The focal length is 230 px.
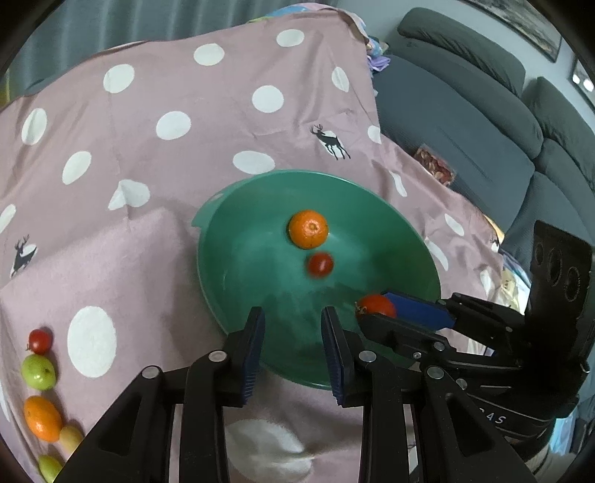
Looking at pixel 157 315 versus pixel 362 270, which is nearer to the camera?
pixel 157 315

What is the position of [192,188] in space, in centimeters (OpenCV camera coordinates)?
(-13.9, -8.9, 27.9)

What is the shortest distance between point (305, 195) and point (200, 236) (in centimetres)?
13.4

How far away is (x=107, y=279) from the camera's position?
0.572 feet

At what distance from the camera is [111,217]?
0.639 feet

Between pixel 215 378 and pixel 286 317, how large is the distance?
145 millimetres

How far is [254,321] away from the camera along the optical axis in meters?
0.104

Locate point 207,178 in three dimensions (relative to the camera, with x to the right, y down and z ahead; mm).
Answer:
(-125, -106, 297)

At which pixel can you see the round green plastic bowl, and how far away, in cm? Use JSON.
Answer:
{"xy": [238, 260], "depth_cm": 22.4}

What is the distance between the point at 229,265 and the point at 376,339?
0.485 ft

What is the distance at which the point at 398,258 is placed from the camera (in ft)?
0.769

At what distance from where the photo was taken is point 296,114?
421mm

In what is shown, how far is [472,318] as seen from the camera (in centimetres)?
12.5

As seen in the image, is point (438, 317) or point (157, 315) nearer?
point (438, 317)

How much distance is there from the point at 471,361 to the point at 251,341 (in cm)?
11.1

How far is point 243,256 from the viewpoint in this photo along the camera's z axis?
0.229 m

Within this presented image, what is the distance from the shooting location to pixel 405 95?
1.685 feet

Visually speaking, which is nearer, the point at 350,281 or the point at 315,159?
the point at 350,281
